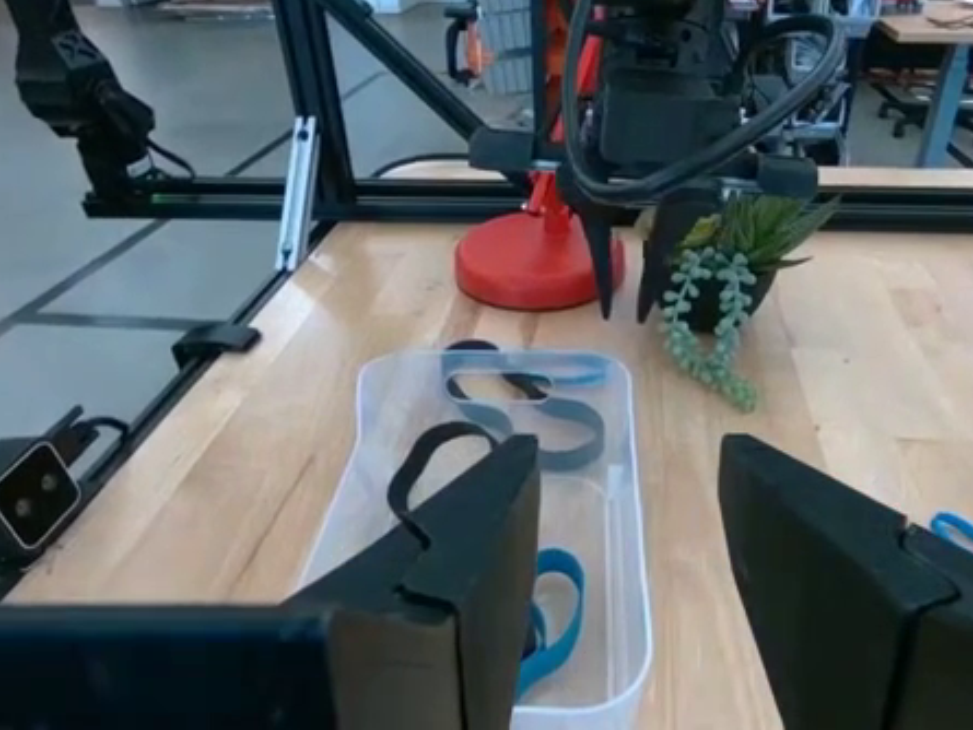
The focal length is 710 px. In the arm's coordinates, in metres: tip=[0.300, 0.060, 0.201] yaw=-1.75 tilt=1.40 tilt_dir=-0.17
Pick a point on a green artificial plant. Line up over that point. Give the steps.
Green artificial plant: pixel (733, 272)
Going straight down, the gripper lands: below the picture
Error right in the picture ~ 0.101 m
Error up in the picture ~ 0.354 m
Picture right, in the arm's axes = (cos(yaw), sin(yaw)) = (cos(-1.75), sin(-1.75)) = (-0.178, -0.984)
Picture up, in the arm's axes = (-sin(yaw), cos(yaw)) = (0.984, -0.178)
Move = error right * picture right + error up * picture up = 0.101 * (-0.178, -0.984) + 0.354 * (0.984, -0.178) = (0.330, -0.162) m
Target = tip + move = (0.300, 0.060) + (0.330, -0.162) = (0.630, -0.102) m
Distance to move = sqrt(0.330**2 + (-0.162)**2) = 0.368 m
Lined up before moving (within 0.02 m)? 0.368 >= 0.02, so no
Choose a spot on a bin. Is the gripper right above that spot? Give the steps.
Bin: pixel (626, 488)
Going straight down, the gripper lands: below the picture
Error right in the picture ~ 0.018 m
Error up in the picture ~ 0.217 m
Picture right, in the arm's axes = (cos(yaw), sin(yaw)) = (cos(-1.75), sin(-1.75)) = (-0.178, -0.984)
Picture up, in the arm's axes = (-sin(yaw), cos(yaw)) = (0.984, -0.178)
Move = error right * picture right + error up * picture up = 0.018 * (-0.178, -0.984) + 0.217 * (0.984, -0.178) = (0.210, -0.056) m
Target = tip + move = (0.300, 0.060) + (0.210, -0.056) = (0.510, 0.004) m
Distance to move = sqrt(0.210**2 + (-0.056)**2) = 0.217 m
Lined up (within 0.02 m)? 0.217 >= 0.02, so no
